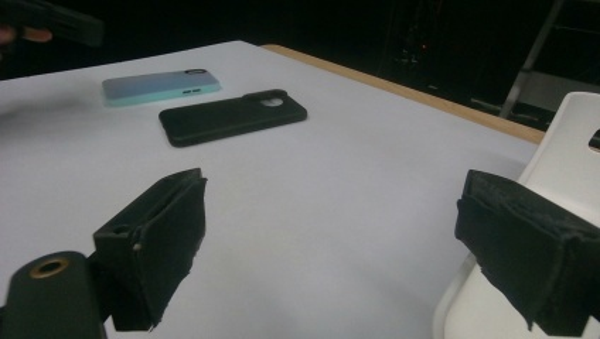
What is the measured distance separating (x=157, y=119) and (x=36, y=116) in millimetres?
138

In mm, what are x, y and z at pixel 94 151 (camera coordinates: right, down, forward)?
(-204, -17, 304)

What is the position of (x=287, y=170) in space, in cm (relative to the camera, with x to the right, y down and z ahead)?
(-1.1, 0.1, 29.5)

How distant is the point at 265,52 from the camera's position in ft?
1.976

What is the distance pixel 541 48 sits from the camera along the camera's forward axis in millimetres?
1348

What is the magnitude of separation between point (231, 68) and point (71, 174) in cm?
31.4

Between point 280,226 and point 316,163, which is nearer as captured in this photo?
point 280,226

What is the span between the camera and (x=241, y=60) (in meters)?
0.558

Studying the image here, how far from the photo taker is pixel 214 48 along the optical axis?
1.998 feet

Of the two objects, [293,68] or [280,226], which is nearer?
[280,226]

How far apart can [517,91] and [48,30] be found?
1.724 meters

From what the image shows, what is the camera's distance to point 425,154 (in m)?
0.331

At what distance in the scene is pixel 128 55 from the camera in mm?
1081

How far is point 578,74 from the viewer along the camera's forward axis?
136.6cm

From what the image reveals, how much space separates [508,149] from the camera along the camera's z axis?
0.349 m

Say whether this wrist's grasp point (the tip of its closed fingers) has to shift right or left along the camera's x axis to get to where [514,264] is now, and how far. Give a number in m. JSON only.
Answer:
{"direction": "right", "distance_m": 0.042}

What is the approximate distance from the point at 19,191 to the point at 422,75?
6.959ft

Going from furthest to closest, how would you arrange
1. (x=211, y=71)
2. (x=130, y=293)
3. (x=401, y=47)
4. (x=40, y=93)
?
(x=401, y=47), (x=211, y=71), (x=40, y=93), (x=130, y=293)

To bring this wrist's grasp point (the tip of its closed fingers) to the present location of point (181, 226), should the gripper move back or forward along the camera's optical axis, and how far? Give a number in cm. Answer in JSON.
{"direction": "back", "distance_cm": 3.6}

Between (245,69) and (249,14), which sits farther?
(249,14)

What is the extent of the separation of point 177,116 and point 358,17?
1376 mm

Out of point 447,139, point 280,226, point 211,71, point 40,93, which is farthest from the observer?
point 211,71

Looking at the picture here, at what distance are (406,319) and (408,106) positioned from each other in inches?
12.55

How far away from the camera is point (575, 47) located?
1.335 m

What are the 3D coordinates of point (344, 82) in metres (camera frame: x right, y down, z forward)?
(0.072, -0.139, 0.493)

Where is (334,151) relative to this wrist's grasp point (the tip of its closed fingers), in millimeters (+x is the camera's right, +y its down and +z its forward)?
(28, -25, 213)

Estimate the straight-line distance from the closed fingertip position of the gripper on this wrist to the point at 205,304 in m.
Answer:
0.122
